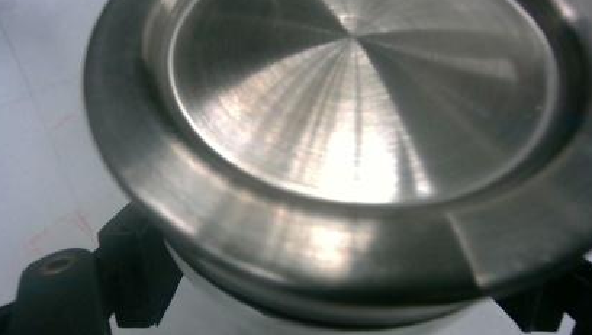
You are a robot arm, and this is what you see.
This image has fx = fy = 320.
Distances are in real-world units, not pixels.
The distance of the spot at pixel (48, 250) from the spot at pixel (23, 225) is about 0.9 in.
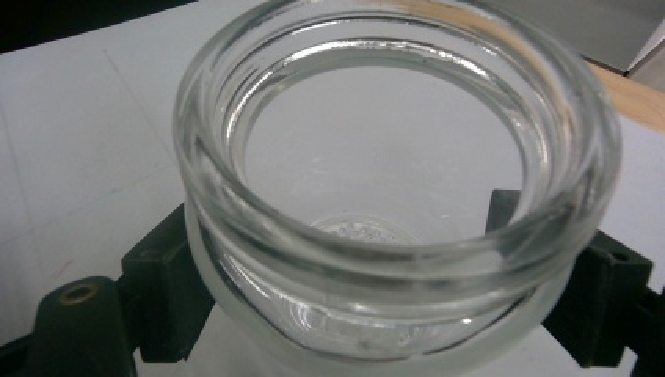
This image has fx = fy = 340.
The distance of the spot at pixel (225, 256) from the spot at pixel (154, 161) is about 8.0 in.
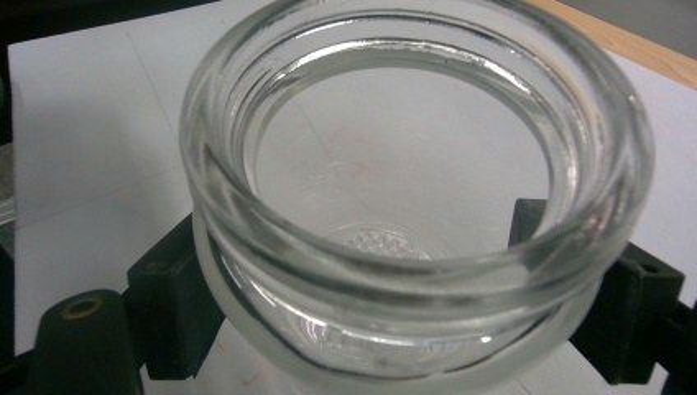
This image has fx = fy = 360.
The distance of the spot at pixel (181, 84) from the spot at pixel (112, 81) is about 2.5 in.
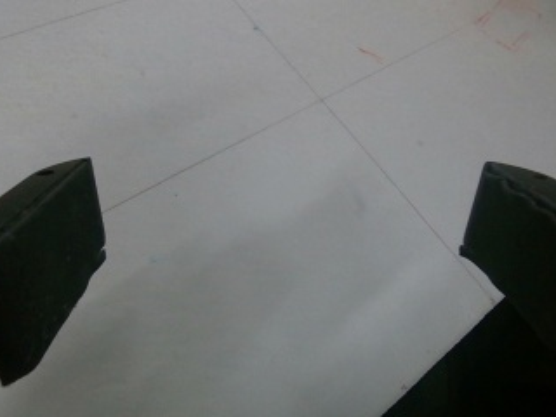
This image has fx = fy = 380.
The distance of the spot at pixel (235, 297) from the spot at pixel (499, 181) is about 3.3 in.
